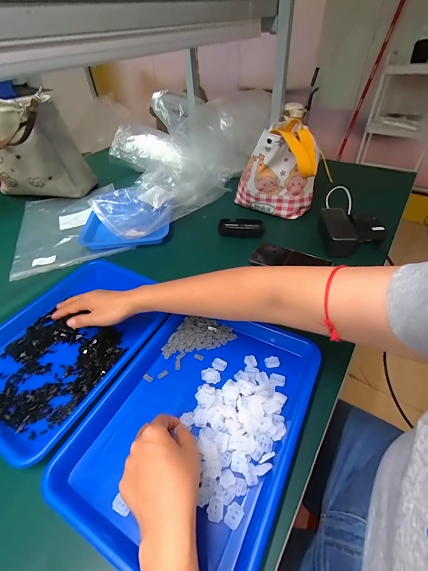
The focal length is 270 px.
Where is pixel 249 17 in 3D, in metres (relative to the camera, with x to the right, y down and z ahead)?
(0.085, -0.633, 0.639)

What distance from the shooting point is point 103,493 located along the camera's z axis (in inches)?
12.32

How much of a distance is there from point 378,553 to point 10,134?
1.043 meters

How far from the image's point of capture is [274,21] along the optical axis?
712 millimetres

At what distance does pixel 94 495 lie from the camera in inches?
12.28

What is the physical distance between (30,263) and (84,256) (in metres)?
0.119

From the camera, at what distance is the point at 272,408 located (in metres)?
0.358

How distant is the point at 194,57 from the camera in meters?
0.857

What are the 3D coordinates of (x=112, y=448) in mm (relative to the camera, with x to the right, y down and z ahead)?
(-132, 213, 353)

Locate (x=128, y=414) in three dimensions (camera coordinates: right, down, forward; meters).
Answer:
(-0.122, 0.183, 0.384)

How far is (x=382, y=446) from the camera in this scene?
17.86 inches

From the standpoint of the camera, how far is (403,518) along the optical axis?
0.669 feet

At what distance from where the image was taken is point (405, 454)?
0.251 m

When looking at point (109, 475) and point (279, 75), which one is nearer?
point (109, 475)

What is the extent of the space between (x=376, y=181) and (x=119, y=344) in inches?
42.14

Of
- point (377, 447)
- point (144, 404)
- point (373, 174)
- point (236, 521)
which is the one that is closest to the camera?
point (236, 521)

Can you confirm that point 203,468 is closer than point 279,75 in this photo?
Yes

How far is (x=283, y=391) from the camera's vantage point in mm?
384

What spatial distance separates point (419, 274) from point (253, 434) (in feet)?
0.846

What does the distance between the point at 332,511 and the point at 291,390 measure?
6.56 inches

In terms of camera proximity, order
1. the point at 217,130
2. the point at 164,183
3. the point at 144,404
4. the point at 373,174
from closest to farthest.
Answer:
the point at 144,404 < the point at 217,130 < the point at 164,183 < the point at 373,174

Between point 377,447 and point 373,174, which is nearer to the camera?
point 377,447

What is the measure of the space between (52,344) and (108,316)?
137 millimetres
